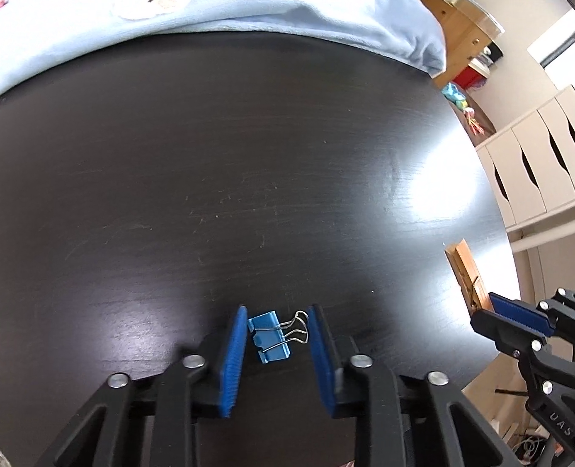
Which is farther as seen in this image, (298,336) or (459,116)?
(459,116)

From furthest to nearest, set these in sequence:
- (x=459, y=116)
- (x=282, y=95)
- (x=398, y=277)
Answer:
(x=459, y=116) > (x=282, y=95) > (x=398, y=277)

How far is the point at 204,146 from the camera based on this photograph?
15.2 centimetres

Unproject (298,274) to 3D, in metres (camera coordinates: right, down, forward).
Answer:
(0.006, 0.023, 0.144)

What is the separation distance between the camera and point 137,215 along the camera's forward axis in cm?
12.7

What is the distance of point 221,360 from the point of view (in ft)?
0.25

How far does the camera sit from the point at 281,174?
0.16 m

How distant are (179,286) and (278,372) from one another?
0.07 metres

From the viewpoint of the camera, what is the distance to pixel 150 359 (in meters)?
0.11

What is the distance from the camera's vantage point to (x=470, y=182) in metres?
0.23

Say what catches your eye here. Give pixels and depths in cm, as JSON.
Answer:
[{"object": "round black table", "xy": [232, 169], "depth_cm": 15.2}, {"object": "blue binder clip", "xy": [269, 338], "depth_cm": 12.2}]

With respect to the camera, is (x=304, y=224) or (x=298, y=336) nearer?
(x=298, y=336)

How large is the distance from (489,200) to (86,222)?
38.7cm

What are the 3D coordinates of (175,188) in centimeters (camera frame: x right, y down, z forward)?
(-6.5, -2.7, 13.9)

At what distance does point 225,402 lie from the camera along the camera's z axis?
0.06 metres

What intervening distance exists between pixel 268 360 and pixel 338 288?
5.9 centimetres

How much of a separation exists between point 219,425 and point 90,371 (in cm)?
7.9

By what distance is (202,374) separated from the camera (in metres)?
0.07
